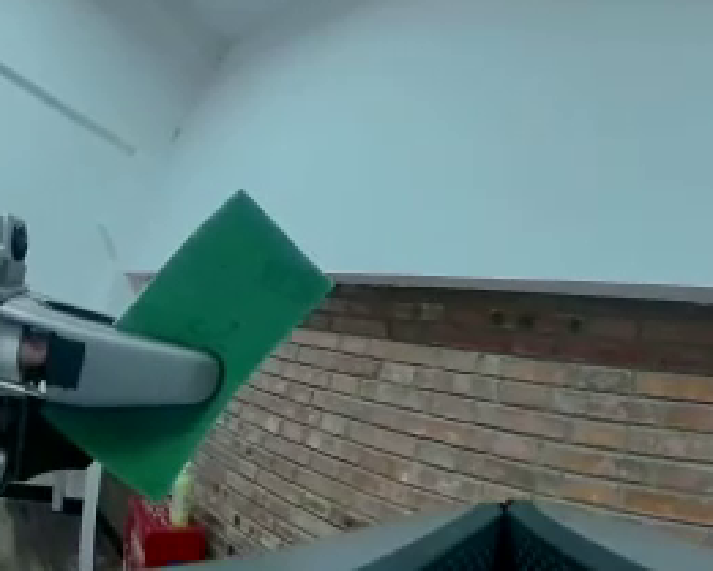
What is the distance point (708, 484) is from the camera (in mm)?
503

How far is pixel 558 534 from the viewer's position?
7.7 centimetres

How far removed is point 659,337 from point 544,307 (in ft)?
0.876

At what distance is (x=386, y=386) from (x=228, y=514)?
2.636 ft

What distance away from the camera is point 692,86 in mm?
638

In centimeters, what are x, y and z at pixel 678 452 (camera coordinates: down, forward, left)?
(31.4, 56.1, -56.7)

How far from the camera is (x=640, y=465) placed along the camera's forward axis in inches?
23.77

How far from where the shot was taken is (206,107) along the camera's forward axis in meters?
2.588

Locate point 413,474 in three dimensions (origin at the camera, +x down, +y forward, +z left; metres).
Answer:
(0.452, 0.943, -0.117)

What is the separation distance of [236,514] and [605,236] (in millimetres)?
1411

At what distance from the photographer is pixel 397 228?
3.463 ft

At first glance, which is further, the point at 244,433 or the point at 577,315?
the point at 244,433

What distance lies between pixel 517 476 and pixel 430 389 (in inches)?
12.05

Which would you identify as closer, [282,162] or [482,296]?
[482,296]

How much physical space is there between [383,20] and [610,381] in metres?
1.598

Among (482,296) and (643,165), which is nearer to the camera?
(643,165)

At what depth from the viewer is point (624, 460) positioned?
0.629 metres

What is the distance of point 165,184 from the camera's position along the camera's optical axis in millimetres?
2535

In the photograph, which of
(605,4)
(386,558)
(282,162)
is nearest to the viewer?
(386,558)

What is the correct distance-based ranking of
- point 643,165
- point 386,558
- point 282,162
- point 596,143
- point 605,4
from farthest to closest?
point 282,162
point 605,4
point 596,143
point 643,165
point 386,558

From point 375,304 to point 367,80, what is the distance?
814 mm

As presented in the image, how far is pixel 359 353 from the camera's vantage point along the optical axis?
1193mm

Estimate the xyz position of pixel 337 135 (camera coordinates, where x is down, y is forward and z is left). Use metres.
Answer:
(-0.503, 1.414, 0.080)
